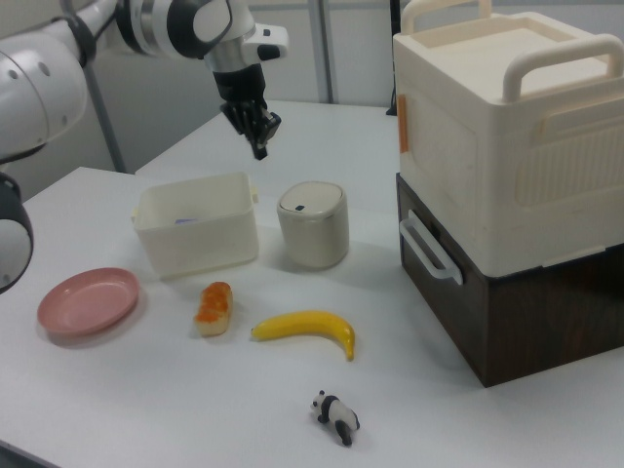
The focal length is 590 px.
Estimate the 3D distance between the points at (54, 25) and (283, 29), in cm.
32.3
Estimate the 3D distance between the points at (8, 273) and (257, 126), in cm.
51.0
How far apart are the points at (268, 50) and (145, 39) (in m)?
0.179
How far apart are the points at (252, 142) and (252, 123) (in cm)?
4.9
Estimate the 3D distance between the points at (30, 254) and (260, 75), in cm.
46.7
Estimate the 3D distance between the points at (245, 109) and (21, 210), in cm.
44.8
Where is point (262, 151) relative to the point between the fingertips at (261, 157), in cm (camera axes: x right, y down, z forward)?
0.4, -0.7, -2.2
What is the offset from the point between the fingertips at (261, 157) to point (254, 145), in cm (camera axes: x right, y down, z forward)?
-0.9, -1.6, -3.0
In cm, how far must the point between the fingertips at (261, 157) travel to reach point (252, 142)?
3.7
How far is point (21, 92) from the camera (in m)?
0.570
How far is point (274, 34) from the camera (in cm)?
87.0
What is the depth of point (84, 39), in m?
0.750
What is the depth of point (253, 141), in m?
0.985
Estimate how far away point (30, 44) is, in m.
0.594
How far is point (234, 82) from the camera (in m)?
0.887
